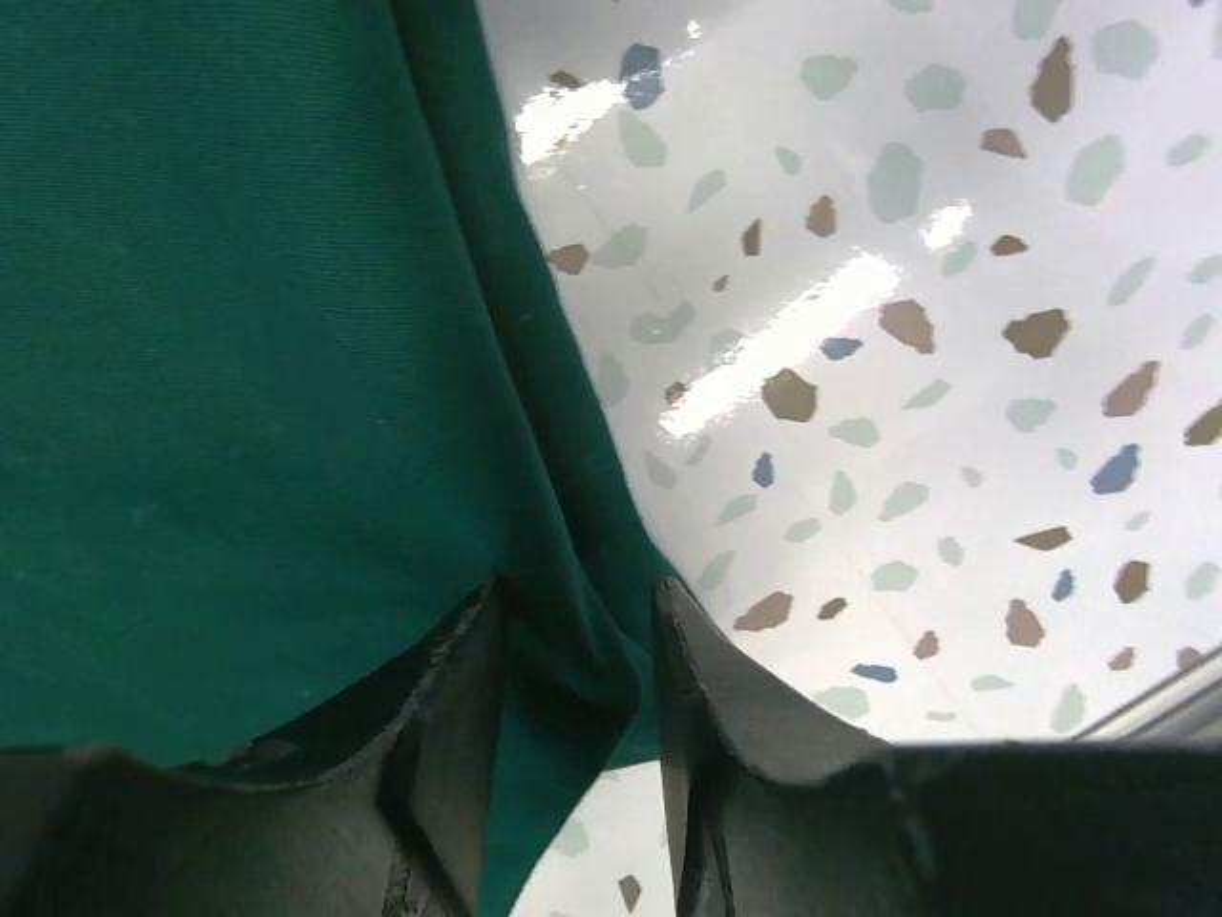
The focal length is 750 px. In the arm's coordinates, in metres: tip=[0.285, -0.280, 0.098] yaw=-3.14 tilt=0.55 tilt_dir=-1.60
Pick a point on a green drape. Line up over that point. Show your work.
Green drape: at (298, 409)
Where the gripper would land: (585, 511)
Gap right in the picture: about -0.059 m
Gap up in the picture: about 0.032 m
Picture right, in the arm's axes = (cos(yaw), sin(yaw)) = (cos(-3.14), sin(-3.14)) = (-1.000, -0.002)
Picture up, in the arm's axes = (-sin(yaw), cos(yaw)) = (0.002, -1.000)
Move = gap right * picture right + gap up * picture up = -0.059 * (-1.000, -0.002) + 0.032 * (0.002, -1.000) = (0.059, -0.032) m
New position = tip + move = (0.285, -0.280) + (0.059, -0.032) = (0.344, -0.312) m
Length of the move = sqrt(0.059^2 + (-0.032)^2) = 0.067 m
Lined up already (within 0.02 m)? 0.067 >= 0.02, so no
